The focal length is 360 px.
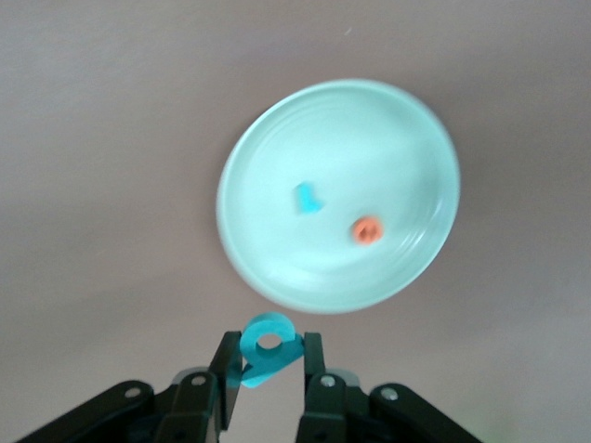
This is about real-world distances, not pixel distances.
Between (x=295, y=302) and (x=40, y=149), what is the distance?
0.244 meters

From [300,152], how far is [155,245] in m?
0.153

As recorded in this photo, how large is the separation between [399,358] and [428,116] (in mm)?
265

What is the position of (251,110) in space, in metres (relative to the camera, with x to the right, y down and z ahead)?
(-0.035, -0.087, 0.284)

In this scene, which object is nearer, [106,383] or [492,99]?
[492,99]

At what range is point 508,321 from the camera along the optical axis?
39.0 cm

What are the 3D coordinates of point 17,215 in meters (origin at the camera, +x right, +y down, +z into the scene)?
(-0.233, -0.005, 0.300)

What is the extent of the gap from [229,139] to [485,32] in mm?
217

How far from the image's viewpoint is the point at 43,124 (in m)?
0.275

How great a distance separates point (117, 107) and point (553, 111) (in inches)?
14.11

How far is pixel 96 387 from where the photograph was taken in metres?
0.377

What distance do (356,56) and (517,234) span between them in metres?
0.232

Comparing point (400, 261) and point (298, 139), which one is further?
point (400, 261)

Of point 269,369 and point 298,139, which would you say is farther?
point 298,139

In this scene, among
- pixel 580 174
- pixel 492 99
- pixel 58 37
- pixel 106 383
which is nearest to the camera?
pixel 58 37

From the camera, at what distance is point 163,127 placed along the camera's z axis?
28.3cm

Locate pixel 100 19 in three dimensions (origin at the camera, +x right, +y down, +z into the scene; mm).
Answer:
(-137, -142, 252)

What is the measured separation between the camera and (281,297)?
32.5 centimetres

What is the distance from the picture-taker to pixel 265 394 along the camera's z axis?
401 mm

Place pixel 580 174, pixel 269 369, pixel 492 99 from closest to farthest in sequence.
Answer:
pixel 269 369
pixel 492 99
pixel 580 174

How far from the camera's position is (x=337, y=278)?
339mm

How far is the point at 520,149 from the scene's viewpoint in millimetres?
315

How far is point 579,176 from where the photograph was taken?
0.329 m
